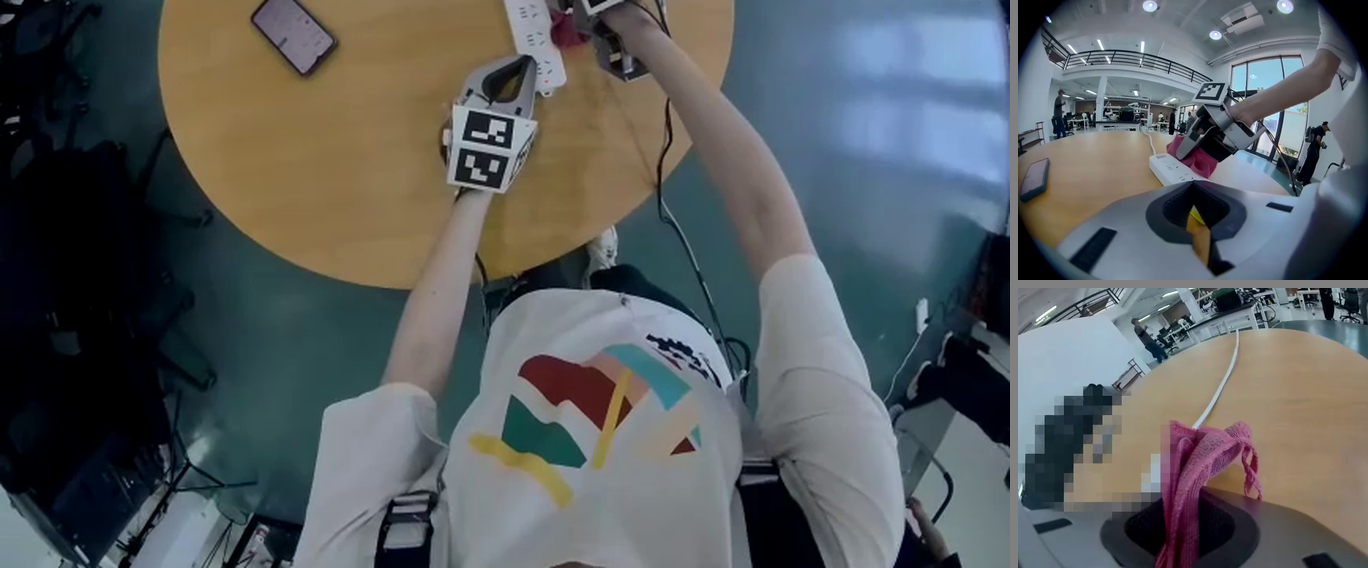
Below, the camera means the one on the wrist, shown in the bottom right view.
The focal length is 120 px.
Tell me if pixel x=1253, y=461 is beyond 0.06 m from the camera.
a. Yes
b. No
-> a
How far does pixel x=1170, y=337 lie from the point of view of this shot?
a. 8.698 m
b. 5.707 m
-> b
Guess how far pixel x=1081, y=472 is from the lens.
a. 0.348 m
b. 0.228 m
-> a
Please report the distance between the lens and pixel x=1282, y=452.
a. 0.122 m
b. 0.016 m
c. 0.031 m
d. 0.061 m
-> a
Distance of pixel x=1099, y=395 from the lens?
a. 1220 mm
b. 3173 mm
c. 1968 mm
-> c
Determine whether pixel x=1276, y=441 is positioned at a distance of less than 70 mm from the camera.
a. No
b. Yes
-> a
